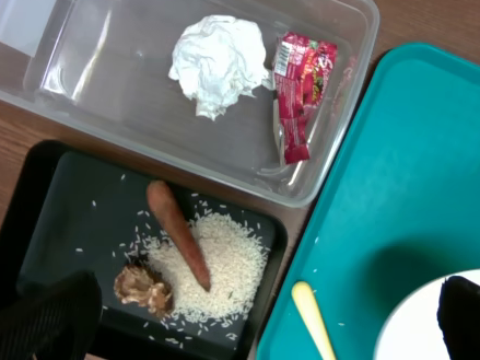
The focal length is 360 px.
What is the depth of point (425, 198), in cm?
39.5
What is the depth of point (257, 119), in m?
0.39
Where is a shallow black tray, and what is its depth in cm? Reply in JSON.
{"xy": [55, 223], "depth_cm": 38.1}
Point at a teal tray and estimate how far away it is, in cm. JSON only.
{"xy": [472, 180], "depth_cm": 39.7}
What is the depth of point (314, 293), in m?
0.39
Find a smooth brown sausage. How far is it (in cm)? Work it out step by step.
Position in the image: (159, 195)
Endpoints: (151, 183), (206, 290)
Apparent span = √((206 − 151)² + (290 − 183)²) = 120 px
True span ≈ 12.4 cm
Depth = focal length × true span ÷ apparent span = 360 × 12.4 ÷ 120 = 37.2 cm
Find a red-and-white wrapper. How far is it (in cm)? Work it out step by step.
Position in the image: (305, 57)
Endpoints: (279, 152), (310, 39)
Apparent span = √((310 − 279)² + (152 − 39)²) = 117 px
True span ≈ 12.1 cm
Depth = focal length × true span ÷ apparent span = 360 × 12.1 ÷ 117 = 37.2 cm
